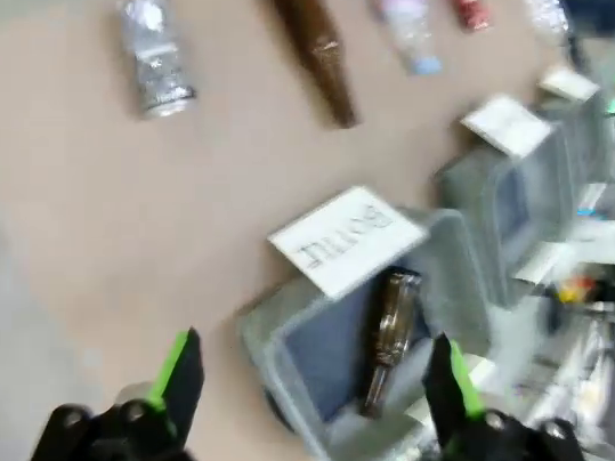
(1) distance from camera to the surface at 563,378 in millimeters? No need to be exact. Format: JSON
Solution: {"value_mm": 1011}
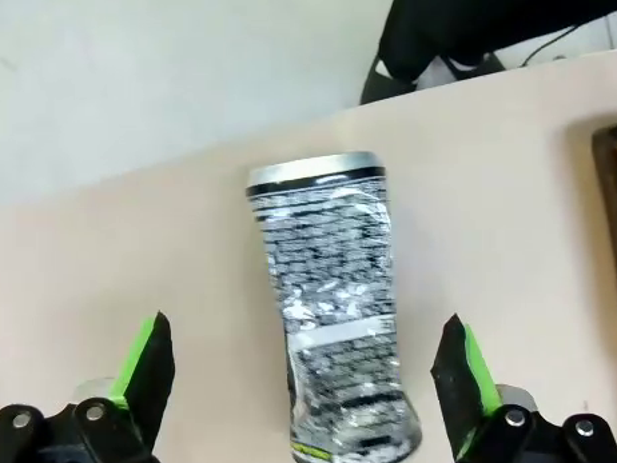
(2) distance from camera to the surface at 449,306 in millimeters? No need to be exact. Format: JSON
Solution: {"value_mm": 159}
